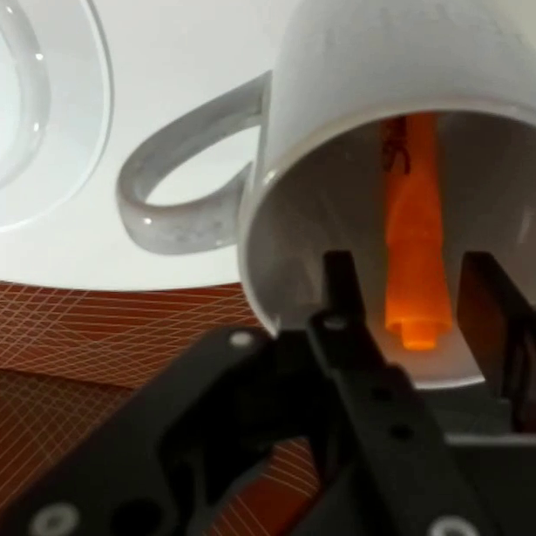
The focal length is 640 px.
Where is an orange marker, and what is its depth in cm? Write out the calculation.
Position in the image: (418, 303)
Opposite edges: (385, 232), (442, 231)
Span in the image = √((442 − 385)² + (232 − 231)²) = 57 px
Actual span ≈ 1.6 cm
Distance = focal length × actual span / span in the image = 640 × 1.6 / 57 = 18.0 cm
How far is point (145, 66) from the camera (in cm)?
24.8
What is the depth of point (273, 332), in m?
0.159
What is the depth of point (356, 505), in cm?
8.4
